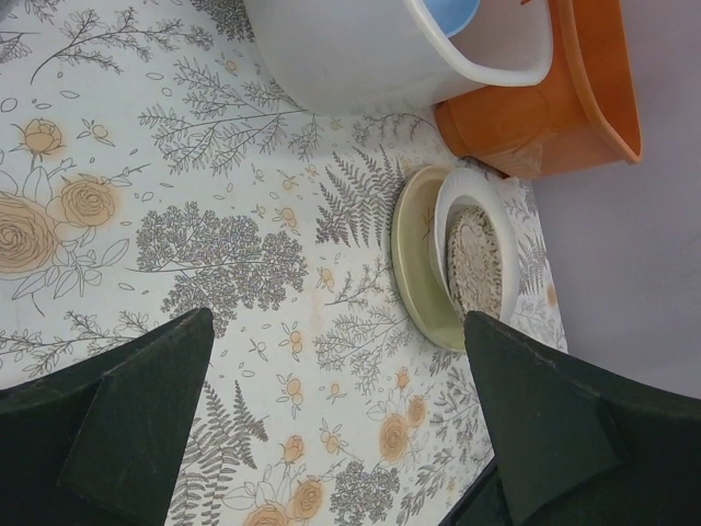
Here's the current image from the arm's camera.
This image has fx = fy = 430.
Along the approach direction, how far must the gripper still advance to reach the cream-green plate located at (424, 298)? (in cm)
17.5 cm.
Along the approach direction, how far must the gripper still advance to reach the white plastic bin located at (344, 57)? (in cm)
20.6 cm.
Measure the sideways offset of the cream-green plate from the jaws. (in cm)
Right: 8.4 cm.
Could you work out how far sideways the hand must move to line up with the white plastic bin? (in cm)
Right: 0.2 cm.
